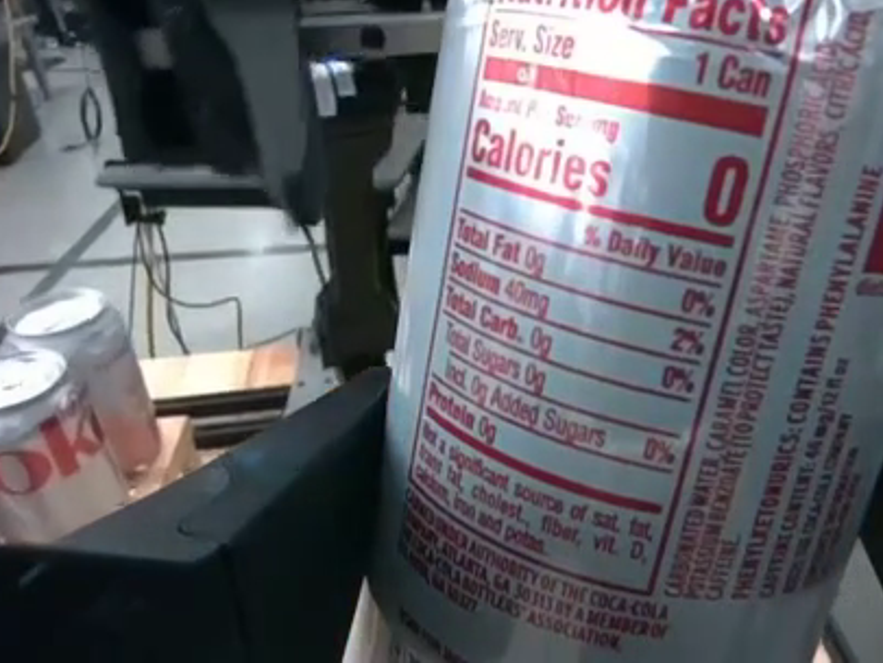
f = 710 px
I want to know the distance between the gripper fingertips and the white can located at (x=66, y=323).
I estimate 17.3 inches.

